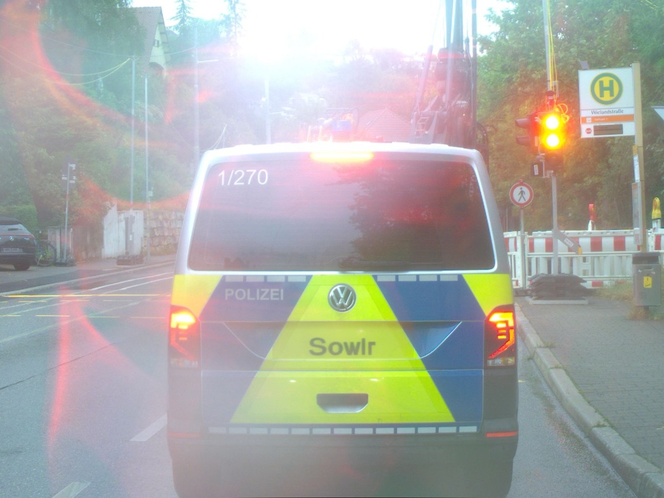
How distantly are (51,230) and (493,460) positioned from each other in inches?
1392

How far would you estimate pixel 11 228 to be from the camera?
36.8 meters

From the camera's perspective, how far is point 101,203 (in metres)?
43.5

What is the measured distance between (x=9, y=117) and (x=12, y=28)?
44.3 ft

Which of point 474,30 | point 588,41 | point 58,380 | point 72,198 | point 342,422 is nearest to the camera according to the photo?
point 342,422

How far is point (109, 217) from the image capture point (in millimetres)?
44265

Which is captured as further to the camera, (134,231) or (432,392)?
(134,231)

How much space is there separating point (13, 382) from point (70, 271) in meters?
23.6

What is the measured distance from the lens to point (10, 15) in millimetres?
45127

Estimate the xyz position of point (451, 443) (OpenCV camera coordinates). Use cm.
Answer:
(59, 95, 703)

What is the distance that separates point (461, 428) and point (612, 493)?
1527 millimetres

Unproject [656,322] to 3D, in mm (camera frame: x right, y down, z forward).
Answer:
(4205, 949, 18371)

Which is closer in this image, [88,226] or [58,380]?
[58,380]

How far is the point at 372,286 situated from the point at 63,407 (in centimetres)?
536

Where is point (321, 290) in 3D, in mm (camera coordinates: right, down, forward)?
(-53, 202, 6994)

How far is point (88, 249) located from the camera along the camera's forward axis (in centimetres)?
4298

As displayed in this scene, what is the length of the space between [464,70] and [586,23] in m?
22.6

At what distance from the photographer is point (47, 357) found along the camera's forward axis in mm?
15413

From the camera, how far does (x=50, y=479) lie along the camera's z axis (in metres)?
8.49

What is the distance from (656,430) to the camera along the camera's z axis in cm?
1002

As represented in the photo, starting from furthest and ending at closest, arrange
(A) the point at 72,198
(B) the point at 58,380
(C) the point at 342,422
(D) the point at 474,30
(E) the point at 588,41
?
(D) the point at 474,30 > (A) the point at 72,198 > (E) the point at 588,41 > (B) the point at 58,380 > (C) the point at 342,422

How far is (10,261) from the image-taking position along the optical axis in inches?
1449

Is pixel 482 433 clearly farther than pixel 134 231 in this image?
No
